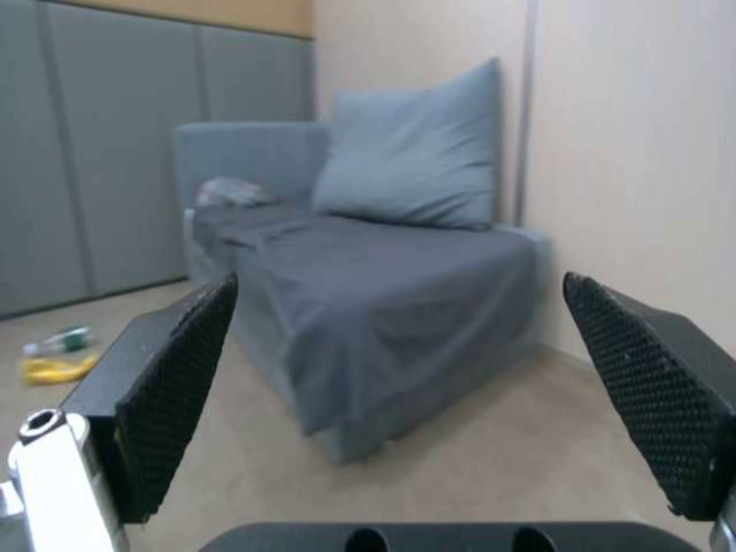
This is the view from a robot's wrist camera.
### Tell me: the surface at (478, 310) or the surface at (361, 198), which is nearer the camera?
The surface at (478, 310)

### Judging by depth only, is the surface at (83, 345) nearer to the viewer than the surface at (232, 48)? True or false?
True

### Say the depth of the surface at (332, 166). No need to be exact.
1.4 meters

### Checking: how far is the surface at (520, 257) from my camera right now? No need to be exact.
1.0 meters

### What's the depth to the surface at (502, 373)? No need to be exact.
1.1 meters

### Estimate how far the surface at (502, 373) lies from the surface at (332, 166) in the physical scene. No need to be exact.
0.8 meters

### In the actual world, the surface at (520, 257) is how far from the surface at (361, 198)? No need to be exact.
0.5 meters

